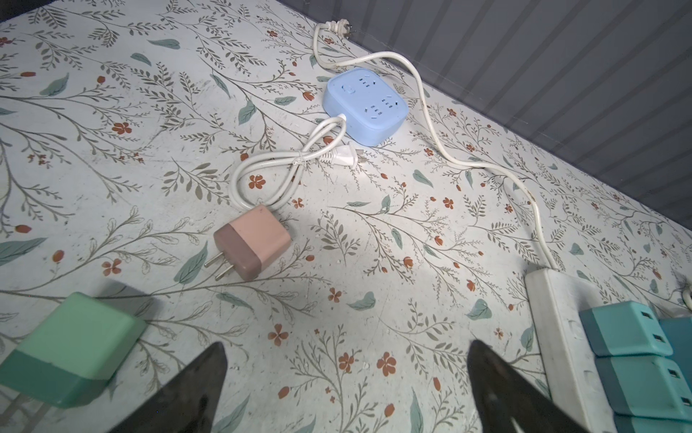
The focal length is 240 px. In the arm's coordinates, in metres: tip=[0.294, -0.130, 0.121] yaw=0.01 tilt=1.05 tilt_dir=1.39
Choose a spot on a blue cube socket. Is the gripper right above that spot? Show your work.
Blue cube socket: at (365, 106)
Going straight down, the gripper lands at: (298, 367)
Error right in the image ≈ 0.052 m
Error up in the image ≈ 0.264 m
Image right, in the arm's axes = (cos(yaw), sin(yaw)) = (cos(0.01), sin(0.01)) = (1.000, 0.010)
Image up, in the arm's axes = (-sin(yaw), cos(yaw)) = (-0.010, 1.000)
Move = error right × image right + error up × image up = 0.052 × (1.000, 0.010) + 0.264 × (-0.010, 1.000) = (0.049, 0.265) m
Goal = tip + move = (0.294, -0.130) + (0.049, 0.265) = (0.343, 0.135) m
Distance to move = √(0.049² + 0.265²) = 0.269 m
Lined up (within 0.02 m)? 0.269 ≥ 0.02, so no
